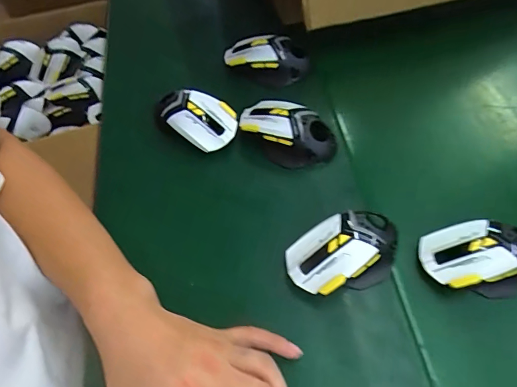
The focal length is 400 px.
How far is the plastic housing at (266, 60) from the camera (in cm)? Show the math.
Opposite edges: (224, 52), (309, 66)
Physical size ≈ 12.1 cm
Apparent size = √((309 − 224)² + (66 − 52)²) = 86 px
Depth = focal length × physical size ÷ apparent size = 400 × 12.1 ÷ 86 = 56.3 cm
